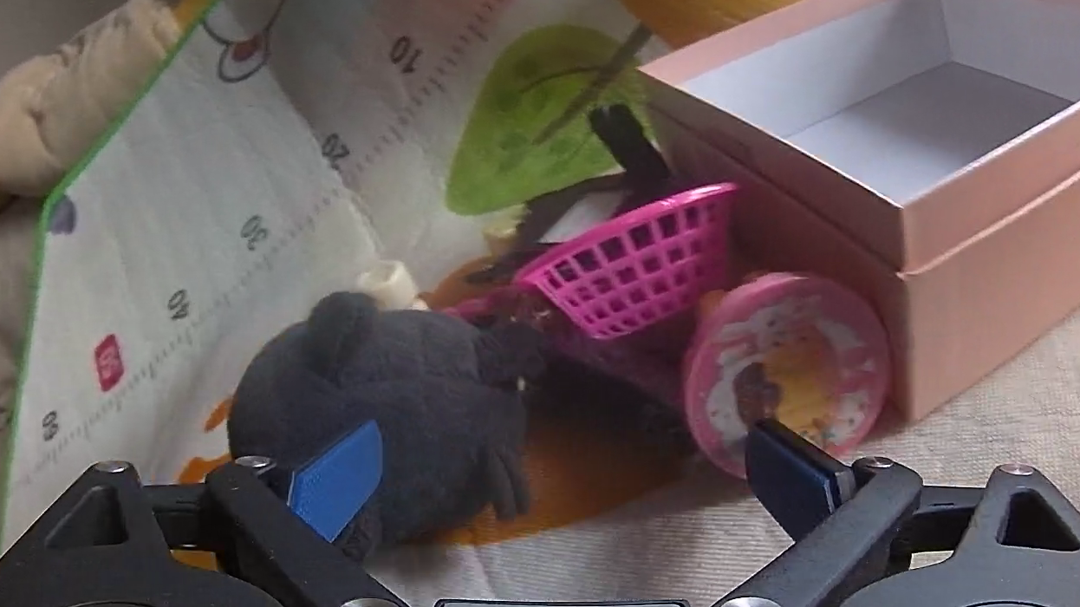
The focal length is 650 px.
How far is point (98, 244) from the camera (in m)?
0.561
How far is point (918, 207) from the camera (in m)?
0.127
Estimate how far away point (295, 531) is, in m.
0.076
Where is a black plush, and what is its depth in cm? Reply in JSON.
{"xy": [393, 390], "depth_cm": 16.1}
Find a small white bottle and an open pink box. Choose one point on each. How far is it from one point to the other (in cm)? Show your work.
Small white bottle: at (393, 287), depth ≈ 27.2 cm
Open pink box: at (992, 233), depth ≈ 13.3 cm
Difference across the image ≈ 17.7 cm
Depth difference = 27.2 − 13.3 = 13.9 cm
Total distance = √(difference across the image² + depth difference²) = √(17.7² + 13.9²) = 22.5 cm
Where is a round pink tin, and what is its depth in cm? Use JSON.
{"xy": [787, 382], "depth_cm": 15.0}
